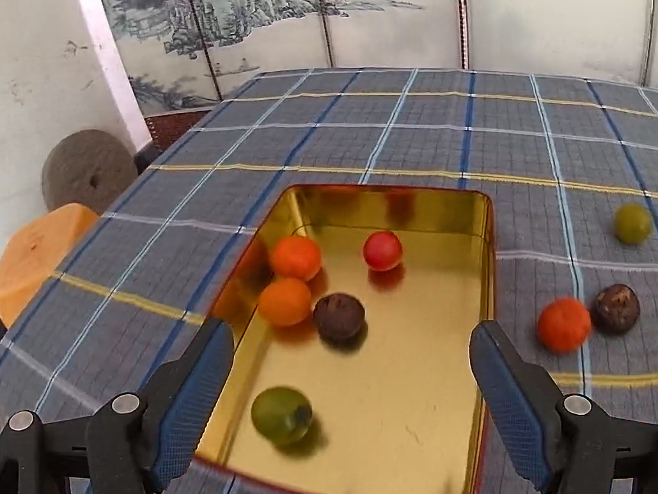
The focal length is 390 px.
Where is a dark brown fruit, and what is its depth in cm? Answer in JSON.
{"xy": [340, 315], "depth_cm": 26.3}
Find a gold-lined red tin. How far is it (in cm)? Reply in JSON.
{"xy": [433, 340], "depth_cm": 26.1}
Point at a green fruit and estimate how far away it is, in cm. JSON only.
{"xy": [281, 414], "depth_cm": 20.1}
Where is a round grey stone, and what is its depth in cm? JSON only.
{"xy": [87, 172], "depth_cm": 138.0}
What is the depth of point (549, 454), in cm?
5.9
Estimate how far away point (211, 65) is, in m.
1.371
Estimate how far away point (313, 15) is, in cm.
114.6
